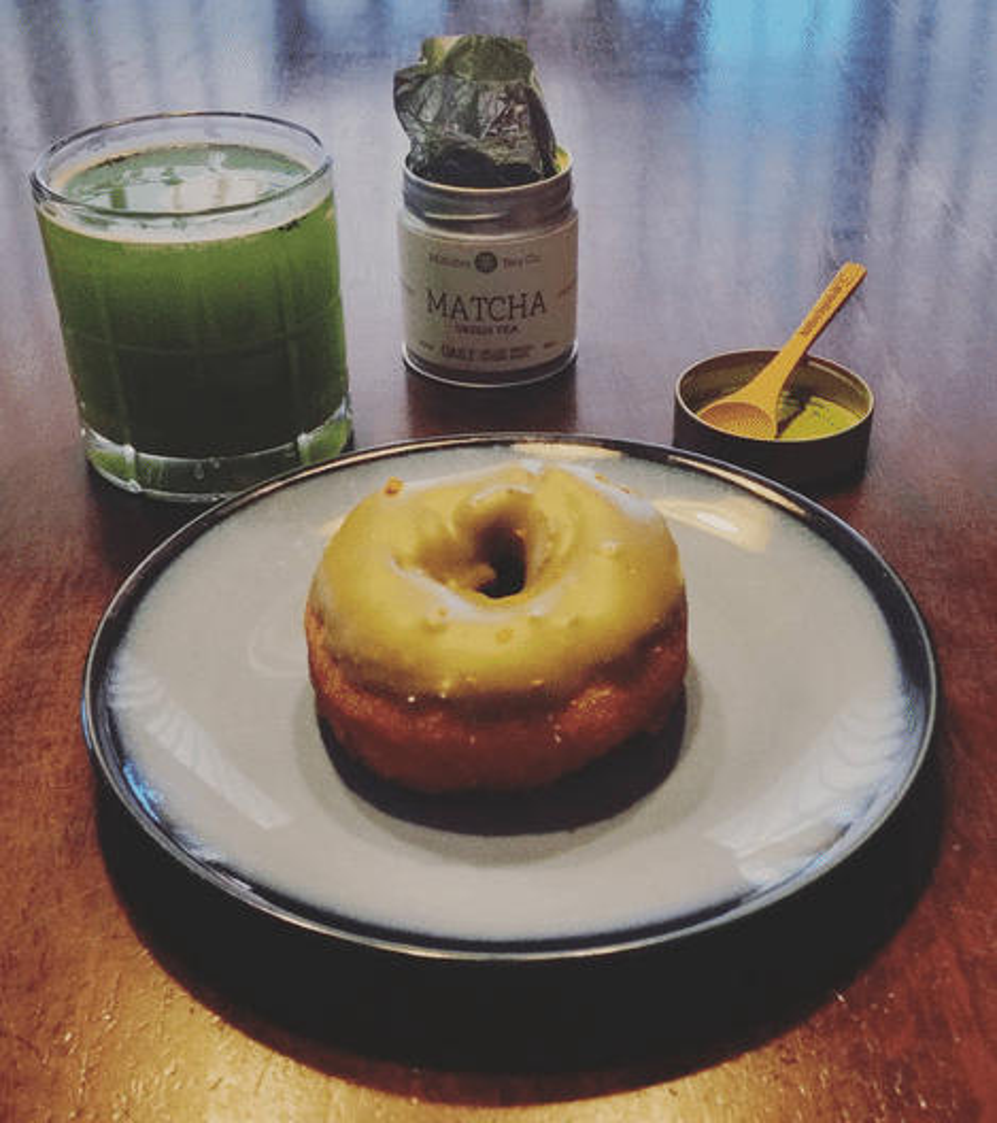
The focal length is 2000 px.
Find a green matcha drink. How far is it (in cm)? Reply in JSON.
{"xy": [198, 298], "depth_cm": 57.1}
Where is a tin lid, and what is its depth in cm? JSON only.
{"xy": [802, 420], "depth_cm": 62.8}
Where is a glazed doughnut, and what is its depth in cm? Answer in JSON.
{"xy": [498, 628], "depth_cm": 47.5}
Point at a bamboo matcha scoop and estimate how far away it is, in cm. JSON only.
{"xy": [779, 371], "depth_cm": 62.6}
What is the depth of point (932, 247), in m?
0.746
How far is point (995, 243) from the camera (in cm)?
75.0
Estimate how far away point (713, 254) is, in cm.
74.9
